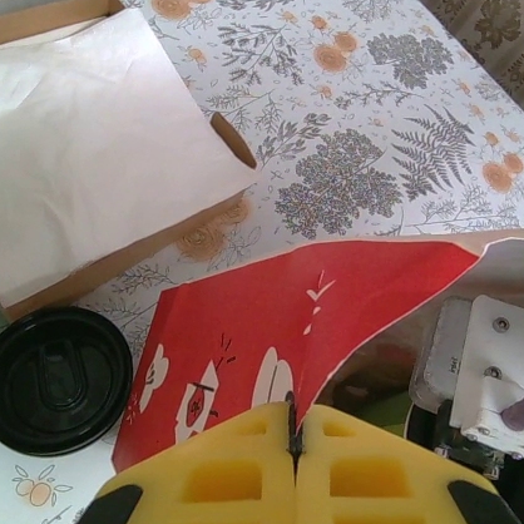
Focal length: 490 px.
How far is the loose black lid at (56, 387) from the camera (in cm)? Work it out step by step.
Real span ≈ 8.9 cm
Edges: (22, 319), (86, 445)
Span in the image = sqrt((86 - 22)^2 + (445 - 319)^2) = 141 px
Distance from the camera = focal length * real span / span in the image = 490 * 8.9 / 141 = 30.9 cm
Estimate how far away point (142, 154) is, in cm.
36.6
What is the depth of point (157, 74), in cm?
40.3
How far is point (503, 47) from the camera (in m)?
0.692
